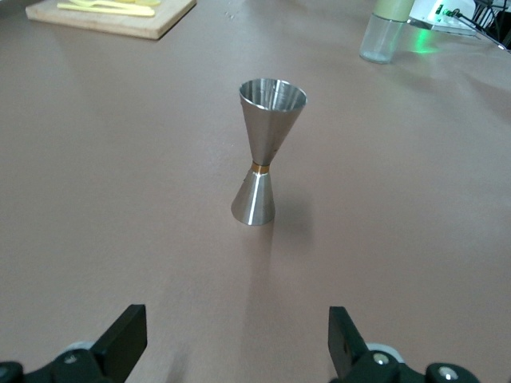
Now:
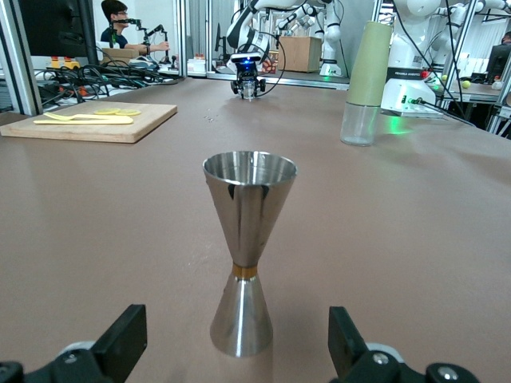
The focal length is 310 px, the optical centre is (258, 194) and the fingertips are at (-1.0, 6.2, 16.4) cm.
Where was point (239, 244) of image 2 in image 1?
[258, 149]
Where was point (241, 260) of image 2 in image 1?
[259, 160]
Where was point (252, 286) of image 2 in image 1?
[264, 179]
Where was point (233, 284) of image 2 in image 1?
[251, 176]
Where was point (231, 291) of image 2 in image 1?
[249, 181]
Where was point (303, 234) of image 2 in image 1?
[308, 145]
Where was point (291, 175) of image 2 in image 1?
[302, 104]
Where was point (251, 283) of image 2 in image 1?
[264, 177]
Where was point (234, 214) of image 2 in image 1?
[257, 128]
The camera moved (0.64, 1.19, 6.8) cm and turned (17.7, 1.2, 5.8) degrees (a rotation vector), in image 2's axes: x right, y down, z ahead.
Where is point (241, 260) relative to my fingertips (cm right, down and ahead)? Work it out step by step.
Same point in image 1: (259, 160)
Lens distortion: small
Corrected for the turn = (259, 160) rotated by (-17.7, -1.2, -5.8) degrees = (254, 257)
Shift in x = 254 - 241 = 13 px
Pixels from centre = 254 - 258 = -4 px
Depth = (focal length * move right - pixels from centre * move ahead) / shift = (310 * 0.64 - (-4) * 6.8) / 13 = (198.4 - (-27.2)) / 13 = 225.6 / 13 = 17.4 cm
Right of the camera = (x - centre x) * depth / focal length = (241 - 258) * 17.4 / 310 = -1.0 cm
Down from the camera = (y - centre y) * depth / focal length = (260 - 194) * 17.4 / 310 = 3.7 cm
From the fingertips = (right, down, depth) - fingertips = (-1.0, 3.7, 17.4) - (-1.0, 6.2, 16.4) = (0.0, -2.5, 1.0) cm
Is that point where the fingertips would close? no
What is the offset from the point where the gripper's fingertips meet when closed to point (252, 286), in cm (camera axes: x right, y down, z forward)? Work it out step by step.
Same point in image 1: (264, 179)
Lens distortion: small
Corrected for the turn = (264, 179) rotated by (-17.7, -1.2, -5.8) degrees = (261, 276)
Shift in y = 276 - 286 = -10 px
Pixels from centre = 276 - 194 = 82 px
Depth = (focal length * move down - pixels from centre * move ahead) / shift = (310 * 1.19 - 82 * 6.8) / (-10) = (368.9 - 557.6) / (-10) = -188.7 / (-10) = 18.9 cm
Right of the camera = (x - centre x) * depth / focal length = (252 - 258) * 18.9 / 310 = -0.4 cm
Down from the camera = (y - centre y) * depth / focal length = (286 - 194) * 18.9 / 310 = 5.6 cm
From the fingertips = (right, down, depth) - fingertips = (-0.4, 5.6, 18.9) - (-1.0, 6.2, 16.4) = (0.6, -0.6, 2.5) cm
Is that point where the fingertips would close? no
